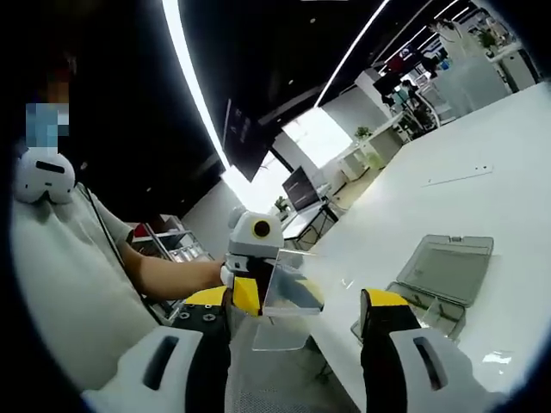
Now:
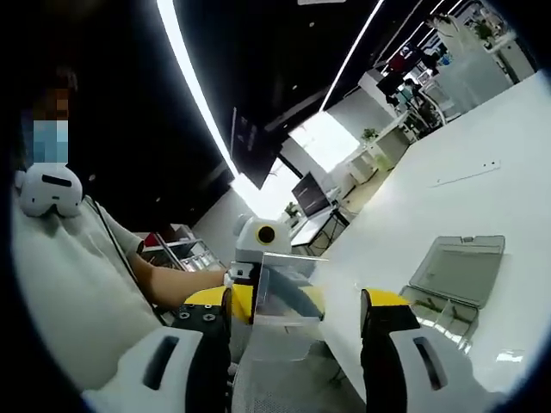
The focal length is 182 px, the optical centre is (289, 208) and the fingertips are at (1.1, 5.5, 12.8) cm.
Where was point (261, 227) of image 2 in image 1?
[257, 221]
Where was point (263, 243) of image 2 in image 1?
[258, 236]
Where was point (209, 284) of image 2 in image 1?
[198, 275]
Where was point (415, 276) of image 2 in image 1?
[402, 273]
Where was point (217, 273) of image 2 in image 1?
[206, 264]
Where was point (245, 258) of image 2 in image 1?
[239, 251]
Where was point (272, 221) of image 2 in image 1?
[265, 215]
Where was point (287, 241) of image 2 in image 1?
[281, 235]
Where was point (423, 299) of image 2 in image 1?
[409, 296]
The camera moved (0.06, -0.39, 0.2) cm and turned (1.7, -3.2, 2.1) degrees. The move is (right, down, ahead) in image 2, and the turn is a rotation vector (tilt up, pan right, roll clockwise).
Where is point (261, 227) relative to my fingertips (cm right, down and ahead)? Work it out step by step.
Same point in image 1: (257, 221)
Lens distortion: small
Without the rotation = (257, 221) rotated by (-1.7, 3.2, -2.1) degrees = (268, 227)
Shift in x = 268 − 261 = 7 px, too small to triangulate
Estimated depth ≈ 23.9 cm
Right of the camera = (x − centre x) × depth ÷ focal length = (261 − 289) × 23.9 ÷ 182 = -3.7 cm
Down from the camera = (y − centre y) × depth ÷ focal length = (227 − 208) × 23.9 ÷ 182 = 2.5 cm
Offset = (right, down, depth) − fingertips = (-3.7, 2.5, 23.9) − (1.1, 5.5, 12.8) = (-4.8, -3.0, 11.1) cm
Between the fingers? no
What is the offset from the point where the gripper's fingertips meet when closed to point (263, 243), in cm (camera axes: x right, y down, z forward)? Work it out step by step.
Same point in image 1: (258, 236)
Lens distortion: small
Without the rotation = (258, 236) rotated by (-1.7, 3.2, -2.1) degrees = (269, 242)
Shift in x = 269 − 263 = 6 px, too small to triangulate
Estimated depth ≈ 23.7 cm
Right of the camera ≈ -3.6 cm
Down from the camera ≈ 4.6 cm
Offset = (right, down, depth) − fingertips = (-3.6, 4.6, 23.7) − (1.1, 5.5, 12.8) = (-4.7, -0.9, 10.9) cm
Between the fingers? no
